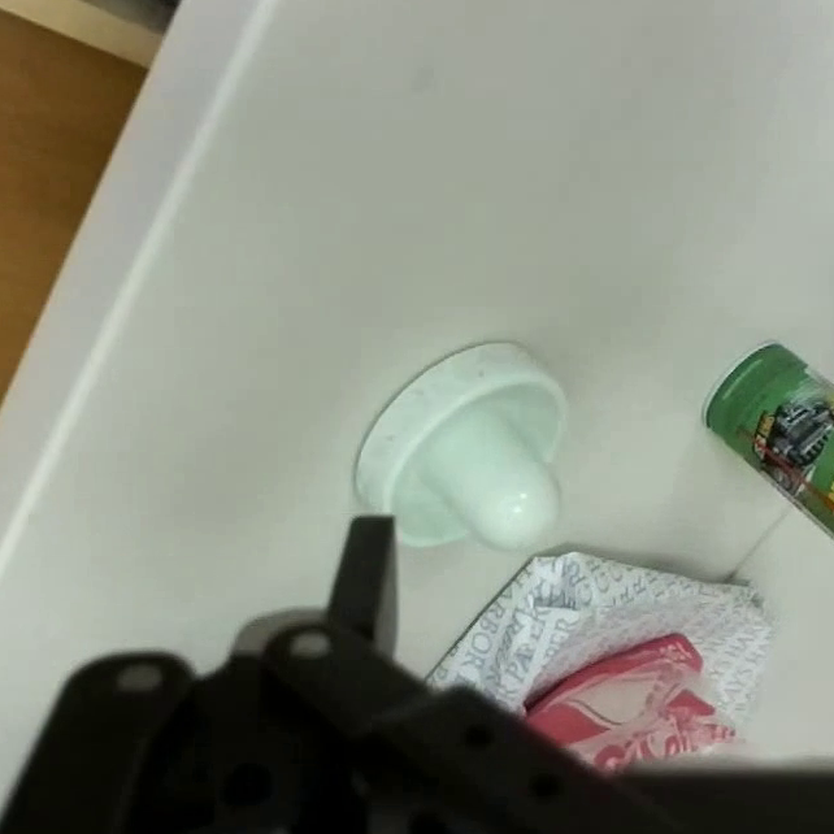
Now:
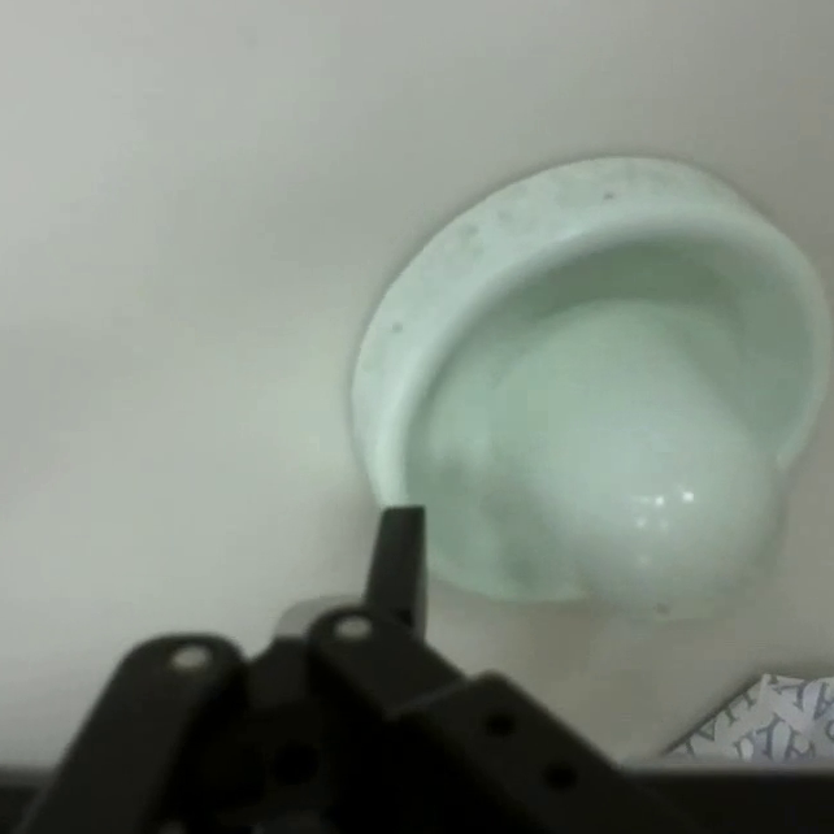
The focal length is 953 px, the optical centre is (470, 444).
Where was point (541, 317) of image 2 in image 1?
[453, 426]
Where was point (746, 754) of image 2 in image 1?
[530, 602]
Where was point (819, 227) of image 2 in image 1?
[555, 352]
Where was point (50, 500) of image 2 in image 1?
[221, 537]
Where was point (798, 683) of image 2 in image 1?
[552, 559]
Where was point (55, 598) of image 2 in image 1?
[211, 583]
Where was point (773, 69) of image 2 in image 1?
[536, 301]
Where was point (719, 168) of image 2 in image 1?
[514, 340]
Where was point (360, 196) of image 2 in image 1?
[373, 384]
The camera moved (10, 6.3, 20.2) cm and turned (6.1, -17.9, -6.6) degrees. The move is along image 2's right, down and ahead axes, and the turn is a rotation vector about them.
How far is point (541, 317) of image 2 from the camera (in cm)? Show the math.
In image 1: (453, 426)
Lens distortion: small
With the camera's turn undone = (453, 426) rotated by (-6.1, 17.9, 6.6) degrees = (756, 546)
Shift in y = 546 - 317 = 229 px
Pixels from centre = 546 - 444 = 102 px
Depth = (focal length * move down - pixels from centre * move ahead) / shift = (953 * 6.3 - 102 * 20.2) / 229 = (6003.9 - 2060.4) / 229 = 3943.5 / 229 = 17.2 cm
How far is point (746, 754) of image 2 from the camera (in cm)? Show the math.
In image 1: (530, 602)
Lens distortion: small
With the camera's turn undone = (530, 602) rotated by (-6.1, 17.9, 6.6) degrees = (823, 749)
Shift in x = 823 - 746 = 77 px
Pixels from centre = 823 - 470 = 353 px
Depth = (focal length * move right - pixels from centre * move ahead) / shift = (953 * 10 - 353 * 20.2) / 77 = (9530 - 7130.6) / 77 = 2399.4 / 77 = 31.2 cm
